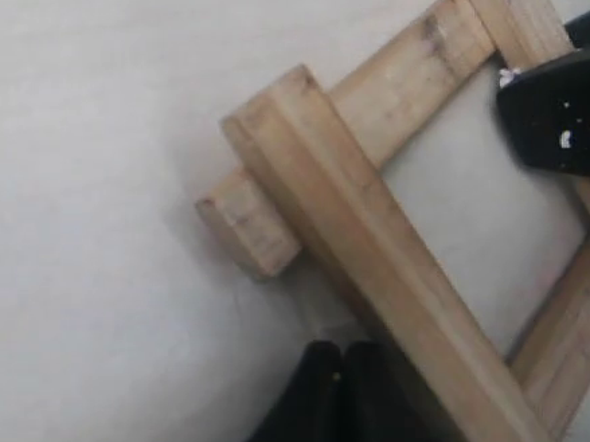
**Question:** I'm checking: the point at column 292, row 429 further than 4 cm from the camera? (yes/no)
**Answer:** yes

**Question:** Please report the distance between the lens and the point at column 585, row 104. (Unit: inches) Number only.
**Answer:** 5.3

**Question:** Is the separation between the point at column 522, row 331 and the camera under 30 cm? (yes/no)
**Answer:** yes

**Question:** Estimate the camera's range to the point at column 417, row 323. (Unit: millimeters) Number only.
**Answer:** 110

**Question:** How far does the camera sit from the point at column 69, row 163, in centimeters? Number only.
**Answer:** 10.6

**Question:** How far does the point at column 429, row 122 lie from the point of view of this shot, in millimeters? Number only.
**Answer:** 145

